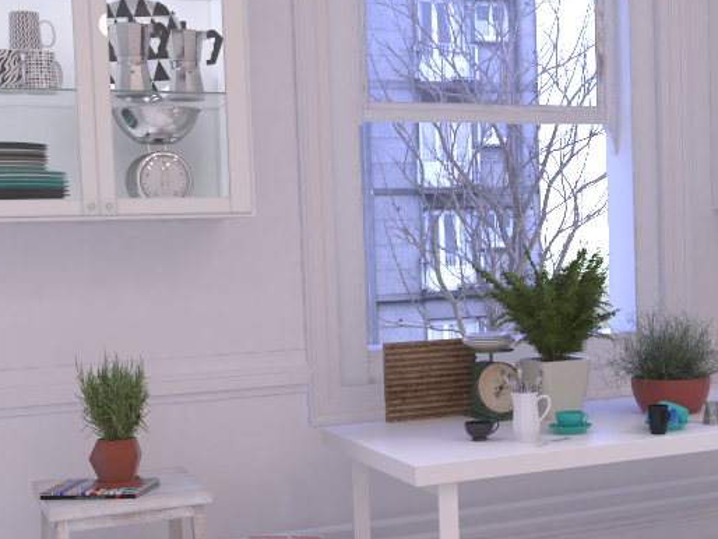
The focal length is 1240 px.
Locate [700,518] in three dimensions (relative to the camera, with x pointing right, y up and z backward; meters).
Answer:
(1.24, -0.91, -4.40)

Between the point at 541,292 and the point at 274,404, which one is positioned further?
the point at 274,404

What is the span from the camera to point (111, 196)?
131 inches

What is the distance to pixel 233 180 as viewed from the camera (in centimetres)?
342

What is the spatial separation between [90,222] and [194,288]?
1.17 ft

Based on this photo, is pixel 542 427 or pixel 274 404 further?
pixel 274 404

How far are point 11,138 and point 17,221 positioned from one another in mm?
207

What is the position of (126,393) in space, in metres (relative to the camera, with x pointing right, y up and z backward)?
(-0.58, -0.31, -3.19)

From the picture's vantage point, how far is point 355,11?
4095 mm

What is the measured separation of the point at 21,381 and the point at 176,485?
24.6 inches

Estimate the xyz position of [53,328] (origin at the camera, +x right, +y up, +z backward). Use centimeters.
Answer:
(-87, -17, -366)

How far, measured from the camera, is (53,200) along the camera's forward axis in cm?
327

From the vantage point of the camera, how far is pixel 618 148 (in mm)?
4432

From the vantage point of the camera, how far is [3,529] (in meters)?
3.62

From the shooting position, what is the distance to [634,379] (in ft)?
11.8

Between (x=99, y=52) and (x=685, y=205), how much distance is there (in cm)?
214

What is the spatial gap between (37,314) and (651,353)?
5.90ft

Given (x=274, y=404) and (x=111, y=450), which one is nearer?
(x=111, y=450)

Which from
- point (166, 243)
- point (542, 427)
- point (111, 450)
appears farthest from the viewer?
point (166, 243)

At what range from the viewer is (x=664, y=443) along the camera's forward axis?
3.18 metres

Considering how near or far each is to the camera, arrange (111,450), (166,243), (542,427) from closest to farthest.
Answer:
1. (111,450)
2. (542,427)
3. (166,243)

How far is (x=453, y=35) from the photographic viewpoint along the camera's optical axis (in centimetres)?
423

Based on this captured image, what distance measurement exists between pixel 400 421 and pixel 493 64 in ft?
4.42
